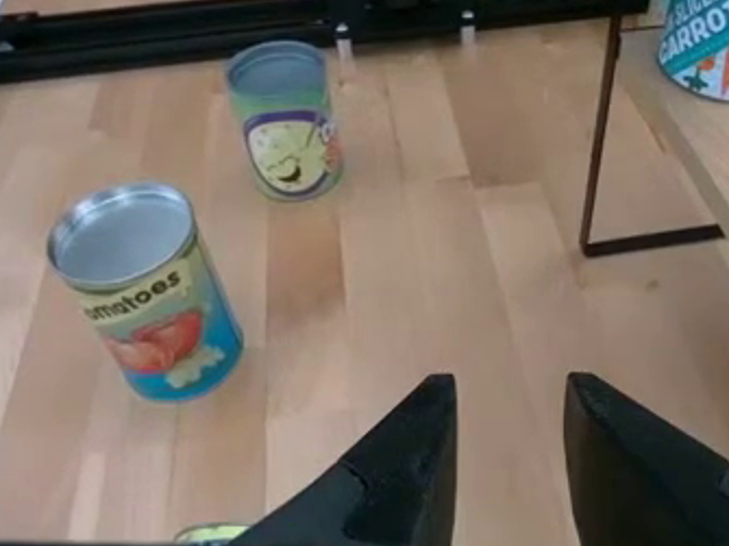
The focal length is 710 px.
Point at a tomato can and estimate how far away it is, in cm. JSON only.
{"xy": [155, 292], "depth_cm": 32.7}
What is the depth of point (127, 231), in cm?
32.9
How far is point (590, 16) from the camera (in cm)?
64.5
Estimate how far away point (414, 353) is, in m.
0.405
